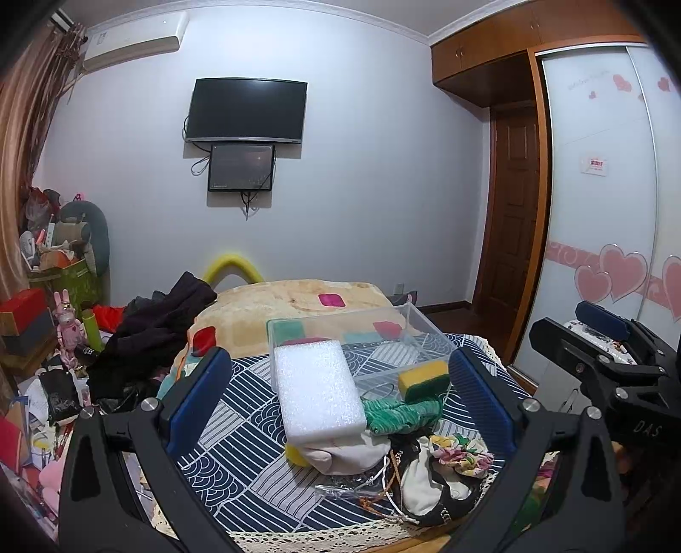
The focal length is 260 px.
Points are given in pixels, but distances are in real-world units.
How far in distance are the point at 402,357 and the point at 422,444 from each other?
0.193 meters

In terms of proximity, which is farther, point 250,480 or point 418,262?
point 418,262

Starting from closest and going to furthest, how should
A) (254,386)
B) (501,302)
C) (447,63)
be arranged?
(254,386) < (447,63) < (501,302)

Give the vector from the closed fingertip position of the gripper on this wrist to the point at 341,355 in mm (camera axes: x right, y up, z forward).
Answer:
(1, -56, 155)

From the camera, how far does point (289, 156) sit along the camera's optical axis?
1.529 m

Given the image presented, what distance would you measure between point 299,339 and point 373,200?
155.6 cm

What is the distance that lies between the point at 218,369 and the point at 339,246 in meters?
1.749

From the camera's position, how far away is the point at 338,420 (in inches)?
8.55

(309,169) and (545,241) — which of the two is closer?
(545,241)

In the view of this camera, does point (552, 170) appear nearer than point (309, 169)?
Yes

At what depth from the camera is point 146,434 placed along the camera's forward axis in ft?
0.156

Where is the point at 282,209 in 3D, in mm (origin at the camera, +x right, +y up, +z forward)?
(-378, 421, 1612)

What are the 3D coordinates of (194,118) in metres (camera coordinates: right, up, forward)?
(-0.885, 0.944, 1.182)

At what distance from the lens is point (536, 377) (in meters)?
1.111

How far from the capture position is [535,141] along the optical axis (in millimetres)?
1495

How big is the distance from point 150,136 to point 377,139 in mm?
1572

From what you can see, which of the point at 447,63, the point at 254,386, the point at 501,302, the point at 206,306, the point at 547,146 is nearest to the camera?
the point at 254,386

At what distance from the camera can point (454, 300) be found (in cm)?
241.2

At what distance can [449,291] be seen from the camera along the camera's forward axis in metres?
2.342

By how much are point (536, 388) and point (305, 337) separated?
4.736 feet

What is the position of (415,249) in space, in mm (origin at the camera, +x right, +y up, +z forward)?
(598, 203, 2063)

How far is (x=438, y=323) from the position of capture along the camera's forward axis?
213.9 centimetres

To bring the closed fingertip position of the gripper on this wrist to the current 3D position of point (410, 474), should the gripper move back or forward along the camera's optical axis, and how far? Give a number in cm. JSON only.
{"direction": "forward", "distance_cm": 8.2}

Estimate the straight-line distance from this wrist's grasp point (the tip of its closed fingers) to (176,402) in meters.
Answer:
0.084

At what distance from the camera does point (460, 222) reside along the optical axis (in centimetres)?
216.2

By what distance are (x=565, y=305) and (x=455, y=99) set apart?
193.2 centimetres

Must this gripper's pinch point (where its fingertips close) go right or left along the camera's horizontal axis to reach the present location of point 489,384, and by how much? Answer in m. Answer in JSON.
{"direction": "right", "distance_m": 0.053}
